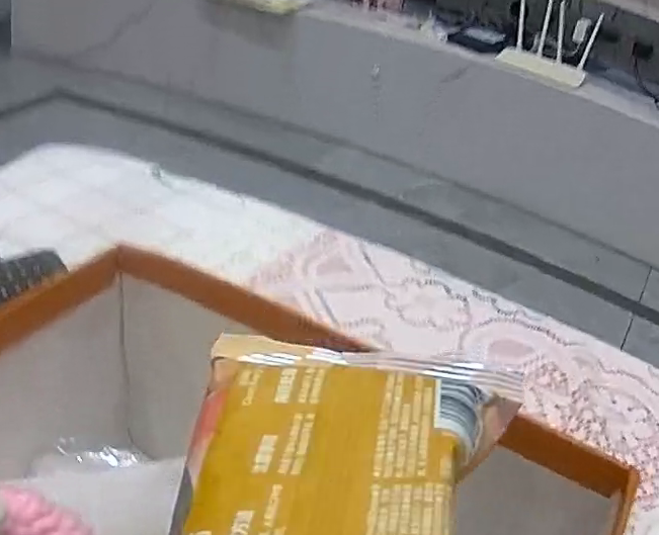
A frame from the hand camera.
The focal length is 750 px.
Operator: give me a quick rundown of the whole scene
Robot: A yellow packet with pale printed text and a barcode is in front of an open box with a light interior. The box sits on a white and pink patterned cover. Behind it are a grey tiled floor and a grey ledge with a white multi-antenna device on it.
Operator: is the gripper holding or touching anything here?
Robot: Can't tell, no gripper clearly visible
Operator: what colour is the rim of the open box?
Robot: The rim is orange-brown.
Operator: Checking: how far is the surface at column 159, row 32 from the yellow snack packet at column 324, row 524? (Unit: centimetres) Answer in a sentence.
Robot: The 3D distance between the surface at column 159, row 32 and the yellow snack packet at column 324, row 524 comes to 199.7 cm.
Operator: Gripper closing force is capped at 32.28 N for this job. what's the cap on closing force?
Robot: 32.28 N
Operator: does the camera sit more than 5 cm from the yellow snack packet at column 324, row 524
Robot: Yes.
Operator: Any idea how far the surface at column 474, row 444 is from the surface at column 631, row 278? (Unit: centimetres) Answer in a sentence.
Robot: In the real scene, the surface at column 474, row 444 and the surface at column 631, row 278 are separated by 146.9 cm, point to point.
